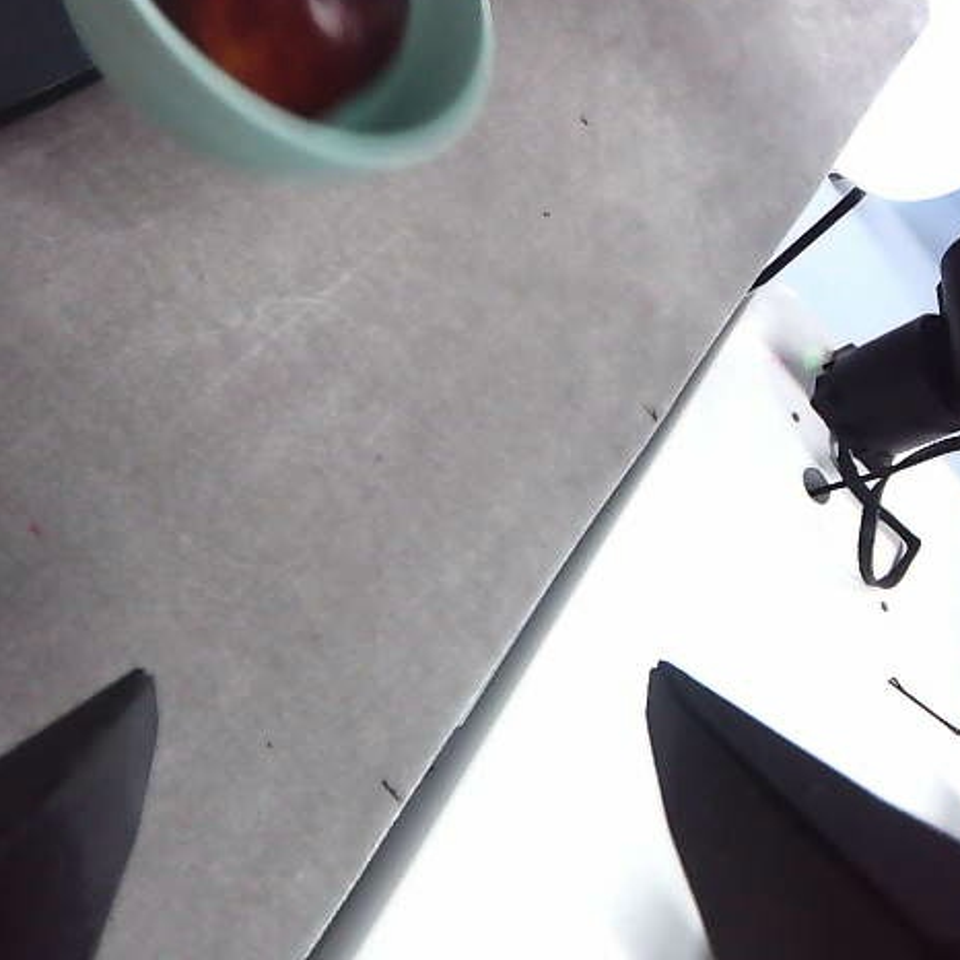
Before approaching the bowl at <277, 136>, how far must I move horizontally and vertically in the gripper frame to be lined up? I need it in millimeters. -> 34 to the left; 66 up
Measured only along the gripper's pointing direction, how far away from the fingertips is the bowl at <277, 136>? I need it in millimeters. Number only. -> 148
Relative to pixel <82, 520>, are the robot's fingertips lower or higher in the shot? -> lower
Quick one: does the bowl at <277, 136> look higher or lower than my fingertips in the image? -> higher
